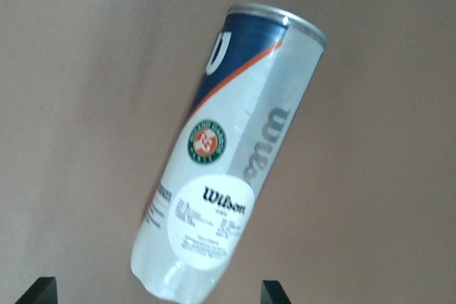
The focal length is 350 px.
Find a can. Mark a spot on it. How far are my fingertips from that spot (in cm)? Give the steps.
Where the fingertips would meet: pixel (159, 300), depth ≈ 16.4 cm
Can: pixel (266, 51), depth ≈ 21.7 cm
Ahead = object depth - fingertip depth = 21.7 - 16.4 = 5.3 cm
Right of the fingertips ≈ 6.4 cm
Down from the fingertips ≈ -13.6 cm
Total distance = √(ahead² + right² + down²) = √(5.3² + 6.4² + (-13.6)²) = 15.9 cm
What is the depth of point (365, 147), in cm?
32.8
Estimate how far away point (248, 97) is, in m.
0.224
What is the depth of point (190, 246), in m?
0.243
